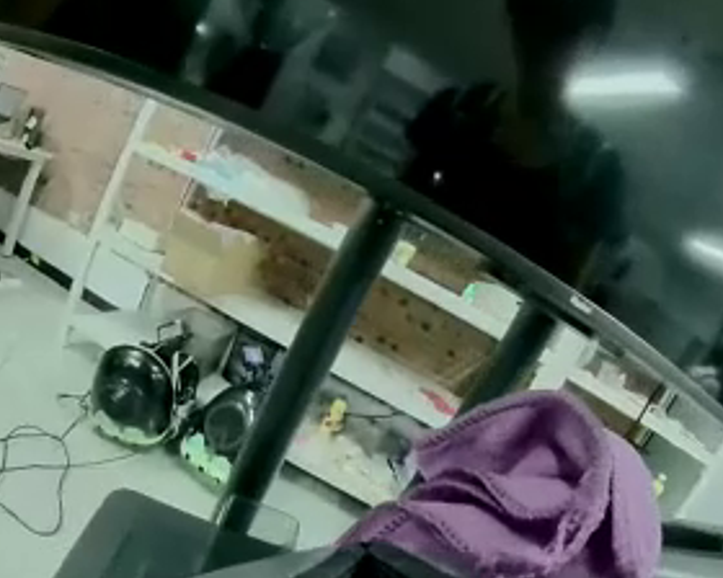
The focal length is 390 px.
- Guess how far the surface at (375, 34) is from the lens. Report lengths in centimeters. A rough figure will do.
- 25 centimeters
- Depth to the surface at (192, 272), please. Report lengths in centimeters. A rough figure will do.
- 140 centimeters
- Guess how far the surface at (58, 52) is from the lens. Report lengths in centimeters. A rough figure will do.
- 23 centimeters
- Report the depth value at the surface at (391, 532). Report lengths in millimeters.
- 103 millimeters
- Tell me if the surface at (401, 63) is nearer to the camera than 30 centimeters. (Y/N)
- Y
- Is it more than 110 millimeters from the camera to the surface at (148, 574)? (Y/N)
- Y
